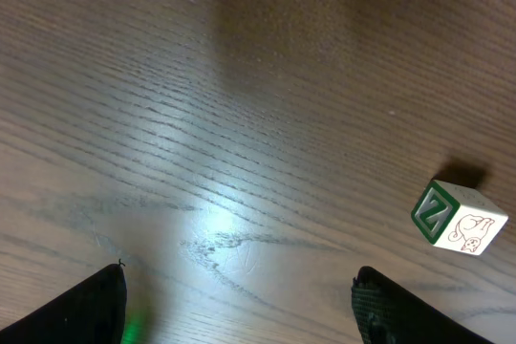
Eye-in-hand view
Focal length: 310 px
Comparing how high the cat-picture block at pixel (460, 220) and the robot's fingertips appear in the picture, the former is higher.
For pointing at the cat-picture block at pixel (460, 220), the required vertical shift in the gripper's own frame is down.
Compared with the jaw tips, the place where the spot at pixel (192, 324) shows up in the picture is lower.
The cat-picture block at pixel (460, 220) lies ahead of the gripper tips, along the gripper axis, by 7.0 cm.
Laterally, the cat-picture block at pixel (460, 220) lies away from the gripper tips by 12.1 cm right.
